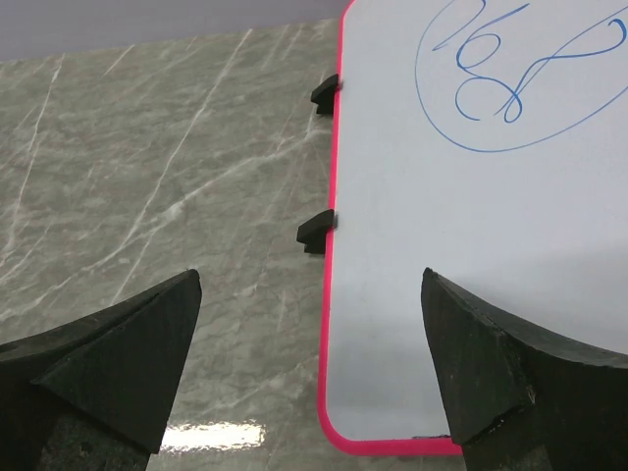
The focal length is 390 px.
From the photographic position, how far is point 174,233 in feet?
0.994

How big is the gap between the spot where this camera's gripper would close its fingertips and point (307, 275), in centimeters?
12.0

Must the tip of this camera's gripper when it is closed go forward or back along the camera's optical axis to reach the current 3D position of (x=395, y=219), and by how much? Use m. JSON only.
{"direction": "forward", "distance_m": 0.068}

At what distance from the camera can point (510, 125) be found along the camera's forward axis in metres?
0.190

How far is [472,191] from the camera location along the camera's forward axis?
189mm

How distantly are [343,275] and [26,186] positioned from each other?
0.320 m

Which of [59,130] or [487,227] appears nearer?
[487,227]

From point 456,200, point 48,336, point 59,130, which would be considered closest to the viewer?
point 48,336

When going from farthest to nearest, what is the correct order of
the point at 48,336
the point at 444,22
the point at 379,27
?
the point at 379,27, the point at 444,22, the point at 48,336

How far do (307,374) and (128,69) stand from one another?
413 millimetres

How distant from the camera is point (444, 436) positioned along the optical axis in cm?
14.6

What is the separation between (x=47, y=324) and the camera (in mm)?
270

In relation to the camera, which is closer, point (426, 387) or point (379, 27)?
point (426, 387)

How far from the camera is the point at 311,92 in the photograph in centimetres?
38.2

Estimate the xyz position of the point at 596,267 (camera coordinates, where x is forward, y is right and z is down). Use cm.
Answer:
(13.8, 9.9, 1.2)

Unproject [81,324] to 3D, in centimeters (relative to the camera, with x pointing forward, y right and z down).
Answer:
(9.2, -5.8, 2.2)

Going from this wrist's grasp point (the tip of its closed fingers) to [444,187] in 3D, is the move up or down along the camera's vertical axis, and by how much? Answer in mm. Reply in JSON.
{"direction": "up", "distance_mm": 42}

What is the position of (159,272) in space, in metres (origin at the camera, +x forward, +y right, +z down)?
(0.284, -0.120, 0.029)

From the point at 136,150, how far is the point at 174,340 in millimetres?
294

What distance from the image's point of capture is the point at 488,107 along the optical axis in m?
0.205

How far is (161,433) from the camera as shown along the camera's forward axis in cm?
11.5

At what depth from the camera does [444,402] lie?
121 mm

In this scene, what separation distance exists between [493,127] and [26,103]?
49.0cm

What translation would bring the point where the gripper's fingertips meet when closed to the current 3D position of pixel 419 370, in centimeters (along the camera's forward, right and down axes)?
(1.8, 4.8, 4.1)

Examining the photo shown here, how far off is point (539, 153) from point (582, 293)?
0.222 feet

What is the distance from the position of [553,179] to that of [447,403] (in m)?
0.106

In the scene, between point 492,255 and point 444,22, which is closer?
point 492,255
